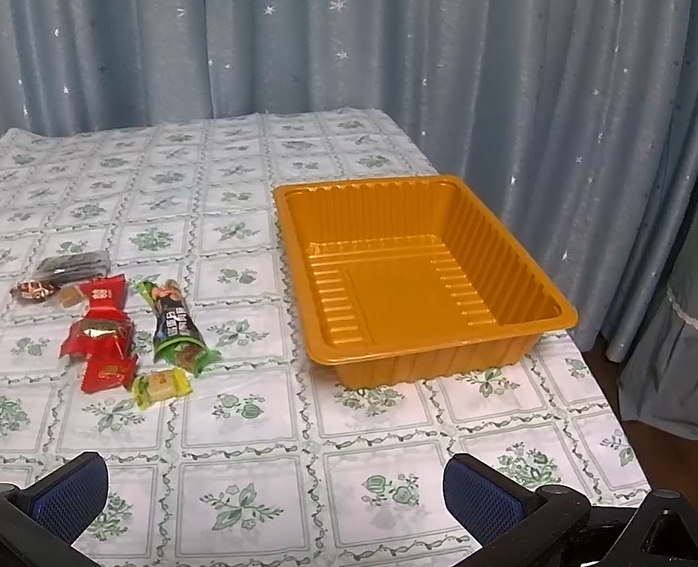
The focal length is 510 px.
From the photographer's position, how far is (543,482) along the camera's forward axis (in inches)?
13.12

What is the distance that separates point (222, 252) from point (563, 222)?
1.116 meters

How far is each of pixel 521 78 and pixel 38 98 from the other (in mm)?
993

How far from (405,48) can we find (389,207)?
1.945 feet

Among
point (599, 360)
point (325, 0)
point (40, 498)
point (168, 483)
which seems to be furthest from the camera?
point (599, 360)

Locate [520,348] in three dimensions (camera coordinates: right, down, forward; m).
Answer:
(0.141, 0.050, 0.402)

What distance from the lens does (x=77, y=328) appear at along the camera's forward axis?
41.0 cm

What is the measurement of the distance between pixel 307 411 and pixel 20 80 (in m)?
0.914

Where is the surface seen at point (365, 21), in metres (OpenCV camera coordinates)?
(0.046, -0.502, 0.899)

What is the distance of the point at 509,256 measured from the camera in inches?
18.40

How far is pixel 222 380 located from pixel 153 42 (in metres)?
0.732

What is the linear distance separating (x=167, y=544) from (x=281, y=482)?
0.289 ft

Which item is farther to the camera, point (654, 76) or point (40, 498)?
point (654, 76)

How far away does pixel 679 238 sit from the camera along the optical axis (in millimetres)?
1243

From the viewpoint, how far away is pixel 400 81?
103.5 cm

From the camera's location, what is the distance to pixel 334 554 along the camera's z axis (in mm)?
287

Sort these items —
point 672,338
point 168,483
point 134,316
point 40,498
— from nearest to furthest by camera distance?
point 40,498
point 168,483
point 134,316
point 672,338

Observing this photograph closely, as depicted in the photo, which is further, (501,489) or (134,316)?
(134,316)

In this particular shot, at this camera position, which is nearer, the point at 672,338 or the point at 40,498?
the point at 40,498

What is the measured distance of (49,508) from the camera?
0.082 m

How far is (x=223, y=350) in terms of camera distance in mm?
429

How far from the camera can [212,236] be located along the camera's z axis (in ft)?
1.897

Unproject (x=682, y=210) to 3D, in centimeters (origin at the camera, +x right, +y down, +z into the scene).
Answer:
(91.8, -21.9, 118.5)
